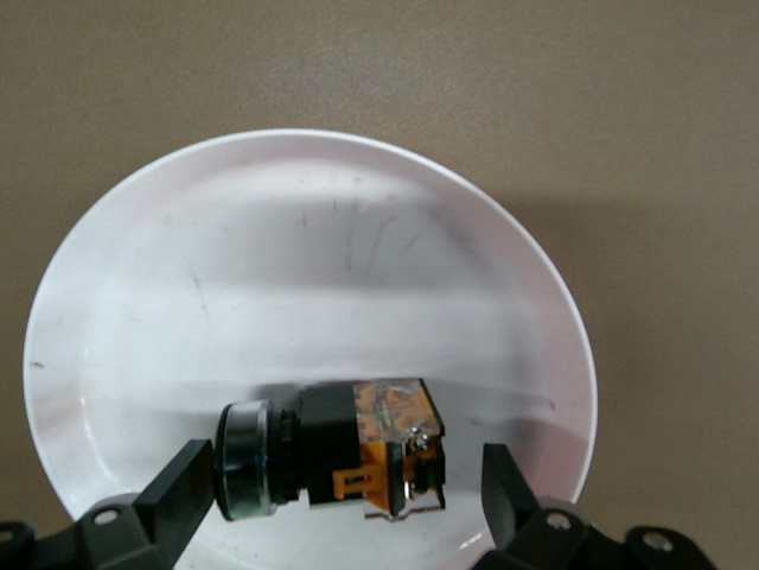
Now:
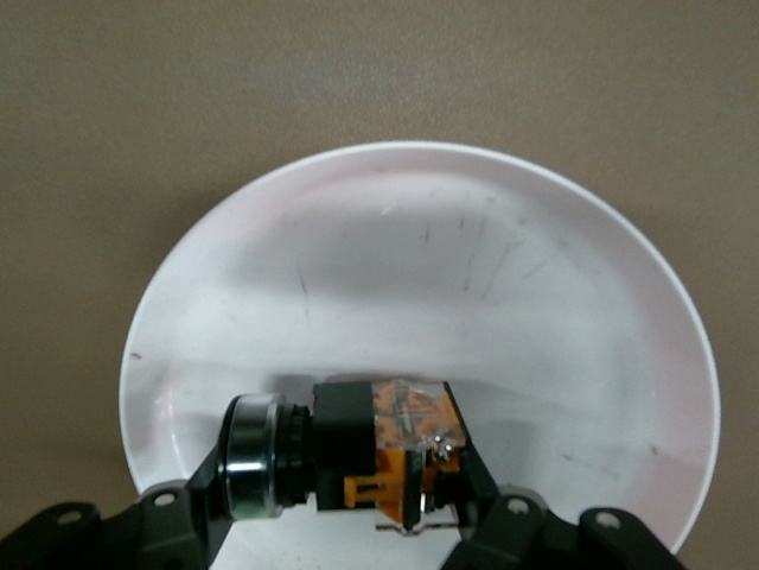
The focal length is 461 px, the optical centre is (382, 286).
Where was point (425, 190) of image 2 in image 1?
[293, 177]
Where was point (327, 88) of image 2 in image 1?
[190, 89]
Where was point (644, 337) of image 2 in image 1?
[523, 297]
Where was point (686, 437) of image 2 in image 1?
[574, 390]
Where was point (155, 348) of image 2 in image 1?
[59, 356]
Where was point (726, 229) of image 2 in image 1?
[590, 185]
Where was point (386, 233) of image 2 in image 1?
[264, 223]
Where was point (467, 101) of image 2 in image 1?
[324, 87]
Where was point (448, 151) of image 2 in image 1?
[299, 136]
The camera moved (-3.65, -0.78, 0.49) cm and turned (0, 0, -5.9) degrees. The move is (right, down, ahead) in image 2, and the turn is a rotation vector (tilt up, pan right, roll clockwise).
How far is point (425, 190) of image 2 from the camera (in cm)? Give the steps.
In image 1: (293, 177)
Lens distortion: small
Without the rotation = (293, 177) rotated by (0, 0, 5.9) degrees = (305, 168)
Parallax in x = 305 − 425 = -120 px
Pixels from centre = 305 − 382 = -77 px
Depth = (focal length × move right − pixels from centre × move ahead) ÷ parallax = (461 × (-3.65) − (-77) × 0.49) ÷ (-120) = (-1682.65 − (-37.73)) ÷ (-120) = -1644.92 ÷ (-120) = 13.7 cm
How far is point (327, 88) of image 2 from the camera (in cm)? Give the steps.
In image 1: (190, 89)
Lens distortion: small
Without the rotation = (190, 89) rotated by (0, 0, 5.9) degrees = (211, 70)
Parallax in x = 211 − 327 = -116 px
Pixels from centre = 211 − 382 = -171 px
Depth = (focal length × move right − pixels from centre × move ahead) ÷ parallax = (461 × (-3.65) − (-171) × 0.49) ÷ (-116) = (-1682.65 − (-83.79)) ÷ (-116) = -1598.86 ÷ (-116) = 13.8 cm
